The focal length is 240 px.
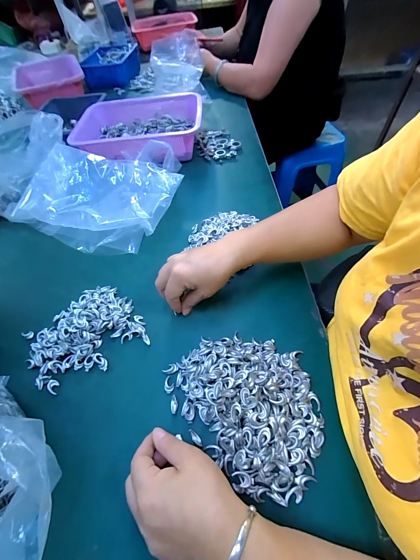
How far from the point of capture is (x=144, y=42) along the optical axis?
1.108m

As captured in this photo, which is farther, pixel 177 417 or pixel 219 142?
pixel 219 142

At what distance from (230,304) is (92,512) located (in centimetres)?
27.3

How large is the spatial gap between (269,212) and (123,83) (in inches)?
34.92

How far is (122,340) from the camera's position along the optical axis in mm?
343

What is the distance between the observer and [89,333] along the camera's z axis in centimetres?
34.2

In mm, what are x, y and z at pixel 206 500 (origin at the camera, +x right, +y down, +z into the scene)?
(-3, 174, 191)

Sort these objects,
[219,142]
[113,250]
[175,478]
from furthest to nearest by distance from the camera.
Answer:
[219,142], [113,250], [175,478]

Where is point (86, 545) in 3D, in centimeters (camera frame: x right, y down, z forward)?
(-11.6, 25.0, 22.8)

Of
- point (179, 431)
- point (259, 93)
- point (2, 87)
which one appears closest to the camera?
point (179, 431)

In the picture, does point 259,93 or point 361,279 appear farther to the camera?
point 259,93

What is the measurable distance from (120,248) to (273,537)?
423 millimetres

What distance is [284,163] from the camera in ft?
3.610

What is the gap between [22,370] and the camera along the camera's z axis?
13.09 inches

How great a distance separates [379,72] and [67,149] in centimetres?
263.6

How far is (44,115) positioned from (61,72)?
0.624 m

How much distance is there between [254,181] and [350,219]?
29.5 cm

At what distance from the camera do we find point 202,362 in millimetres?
305

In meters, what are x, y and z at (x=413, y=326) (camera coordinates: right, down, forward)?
(0.143, 0.033, 0.171)

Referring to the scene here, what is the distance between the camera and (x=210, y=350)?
31.3 cm

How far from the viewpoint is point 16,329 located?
0.370m

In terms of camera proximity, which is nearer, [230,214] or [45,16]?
[230,214]

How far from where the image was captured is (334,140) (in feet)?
3.353
